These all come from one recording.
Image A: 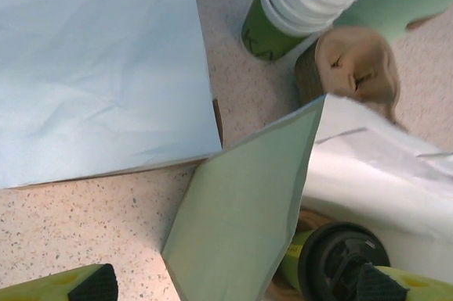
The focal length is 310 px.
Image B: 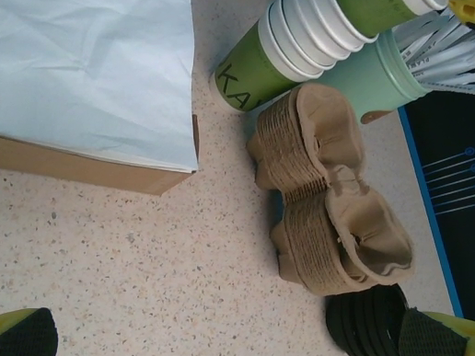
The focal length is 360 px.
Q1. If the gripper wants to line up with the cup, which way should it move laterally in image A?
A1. right

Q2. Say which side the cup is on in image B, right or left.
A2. right

